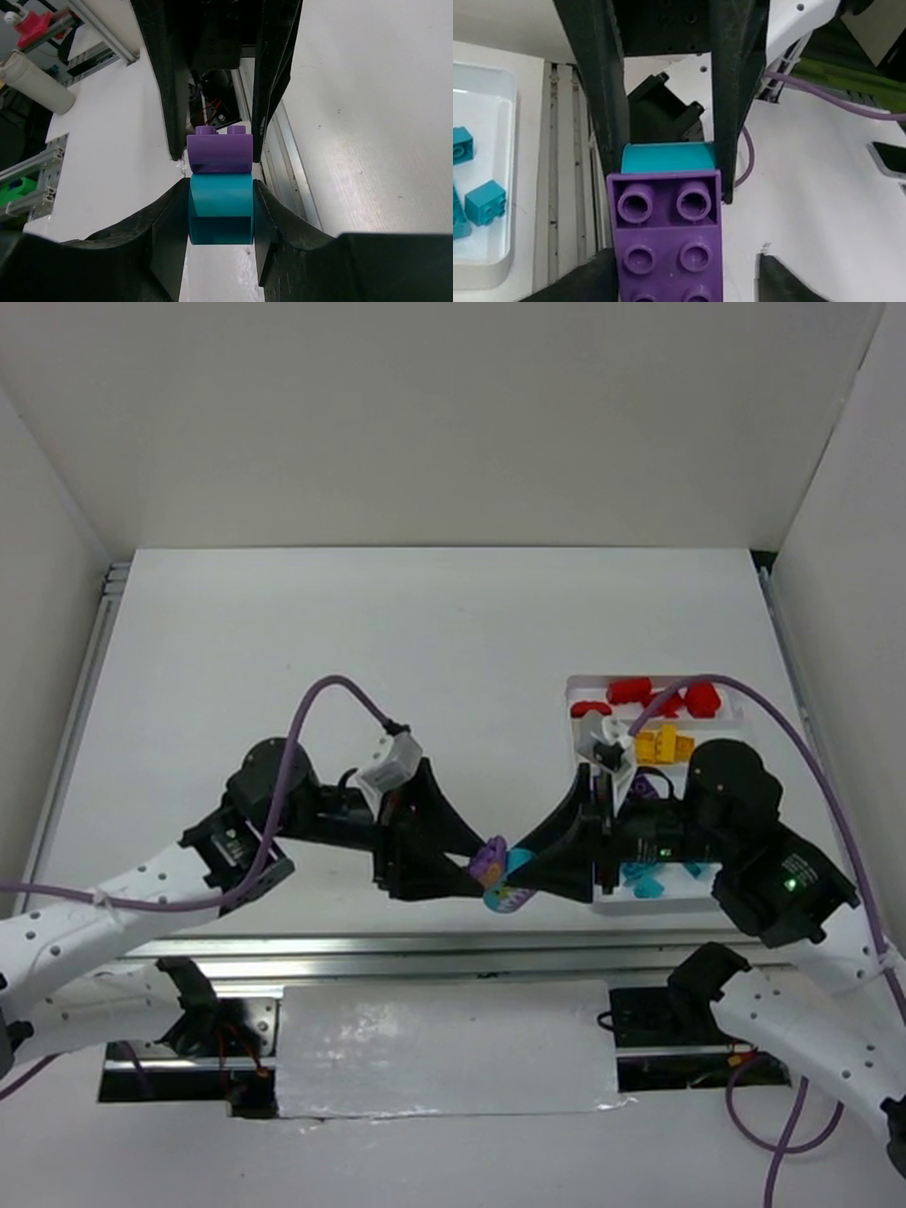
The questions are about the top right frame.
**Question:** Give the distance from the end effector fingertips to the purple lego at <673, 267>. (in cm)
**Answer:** ~1.3 cm

